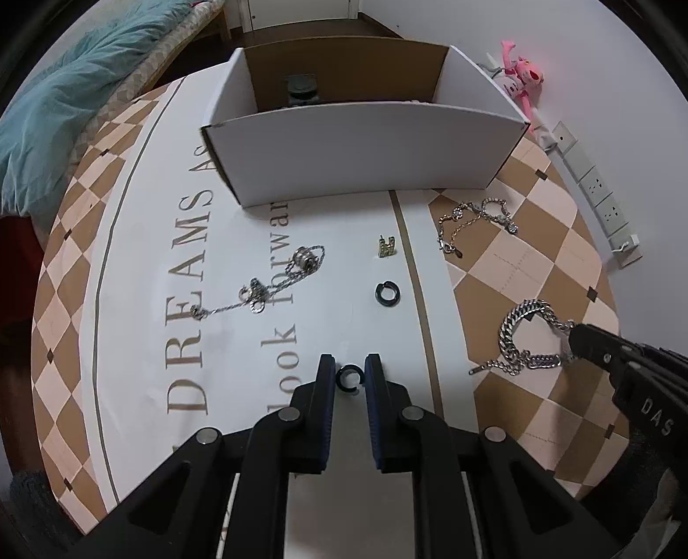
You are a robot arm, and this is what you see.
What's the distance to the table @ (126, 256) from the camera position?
The picture puts the table @ (126, 256) at a depth of 15.1 centimetres.
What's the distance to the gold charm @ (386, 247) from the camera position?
The picture puts the gold charm @ (386, 247) at a depth of 15.6 centimetres.
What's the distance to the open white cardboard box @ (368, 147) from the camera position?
The picture puts the open white cardboard box @ (368, 147) at a depth of 13.2 centimetres.
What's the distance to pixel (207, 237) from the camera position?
The picture puts pixel (207, 237) at a depth of 15.6 centimetres.
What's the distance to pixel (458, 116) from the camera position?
The picture puts pixel (458, 116) at a depth of 11.2 centimetres.
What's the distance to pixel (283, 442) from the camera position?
The picture puts pixel (283, 442) at a depth of 6.4 centimetres.
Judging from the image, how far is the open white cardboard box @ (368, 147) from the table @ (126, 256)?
Going straight from the open white cardboard box @ (368, 147) to the table @ (126, 256) covers 18.3 centimetres.
